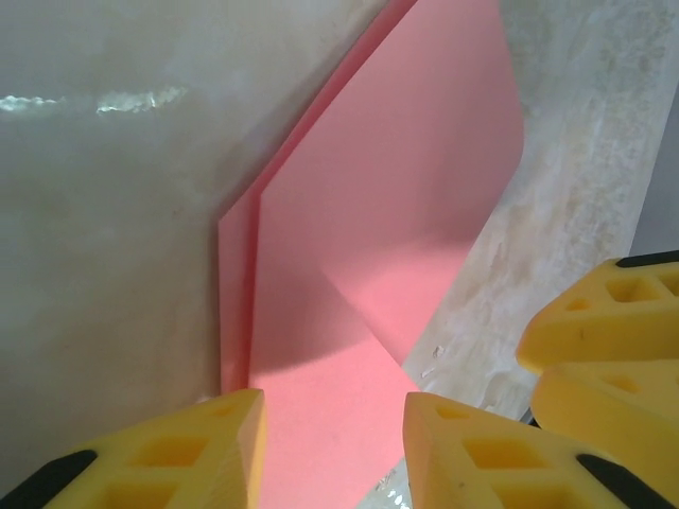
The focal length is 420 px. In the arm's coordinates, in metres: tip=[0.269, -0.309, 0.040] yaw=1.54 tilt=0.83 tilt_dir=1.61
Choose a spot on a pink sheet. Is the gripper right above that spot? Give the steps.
Pink sheet: at (345, 246)
Spot straight below the gripper: (273, 368)
Offset right in the picture ≈ 0.027 m
Offset up in the picture ≈ 0.026 m
Picture right, in the arm's axes = (cos(yaw), sin(yaw)) = (cos(1.54), sin(1.54)) = (0.031, 1.000)
Picture up, in the arm's axes = (-sin(yaw), cos(yaw)) = (-1.000, 0.031)
Move = offset right × picture right + offset up × picture up = 0.027 × (0.031, 1.000) + 0.026 × (-1.000, 0.031) = (-0.025, 0.028) m
New position = tip + move = (0.269, -0.309) + (-0.025, 0.028) = (0.244, -0.281) m
Length of the move = √((-0.025)² + 0.028²) = 0.038 m
Lined up (within 0.02 m)? 0.038 ≥ 0.02, so no
